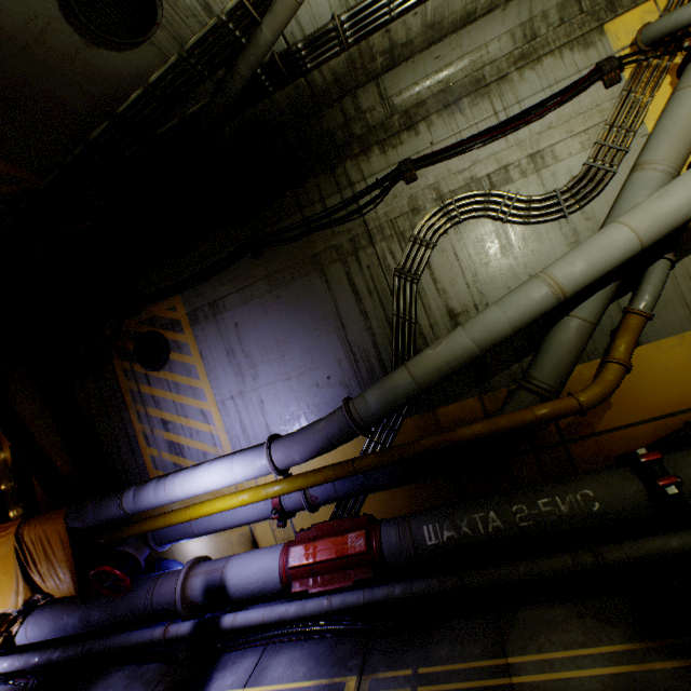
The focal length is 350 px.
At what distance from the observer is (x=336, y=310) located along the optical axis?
6.09m

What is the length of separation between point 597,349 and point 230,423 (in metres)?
6.33

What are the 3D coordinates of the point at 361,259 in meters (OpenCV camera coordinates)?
(0.27, -1.48, 5.95)

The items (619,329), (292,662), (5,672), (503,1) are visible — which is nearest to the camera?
(292,662)

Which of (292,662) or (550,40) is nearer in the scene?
(292,662)

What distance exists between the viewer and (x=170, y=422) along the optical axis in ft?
23.1

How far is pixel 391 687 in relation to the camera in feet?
11.1

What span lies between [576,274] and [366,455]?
3540 mm

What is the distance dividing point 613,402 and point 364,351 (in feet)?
12.4

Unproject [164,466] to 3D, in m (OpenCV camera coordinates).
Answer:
(-3.73, 2.50, 7.12)

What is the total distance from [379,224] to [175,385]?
5.07 meters

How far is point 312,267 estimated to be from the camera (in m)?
6.18

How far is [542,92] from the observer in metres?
5.18

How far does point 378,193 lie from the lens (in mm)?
5762

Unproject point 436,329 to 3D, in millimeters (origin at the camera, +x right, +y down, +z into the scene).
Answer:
(1497, -257, 5668)

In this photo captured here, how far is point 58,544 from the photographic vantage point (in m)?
6.25

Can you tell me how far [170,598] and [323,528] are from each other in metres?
2.82

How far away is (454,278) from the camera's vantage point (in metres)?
5.57

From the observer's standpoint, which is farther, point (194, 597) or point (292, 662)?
point (194, 597)

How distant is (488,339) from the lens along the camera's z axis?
14.3 feet

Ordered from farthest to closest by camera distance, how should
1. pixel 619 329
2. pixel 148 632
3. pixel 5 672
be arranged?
pixel 5 672 > pixel 148 632 > pixel 619 329

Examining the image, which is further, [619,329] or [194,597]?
[194,597]

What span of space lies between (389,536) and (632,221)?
4926mm
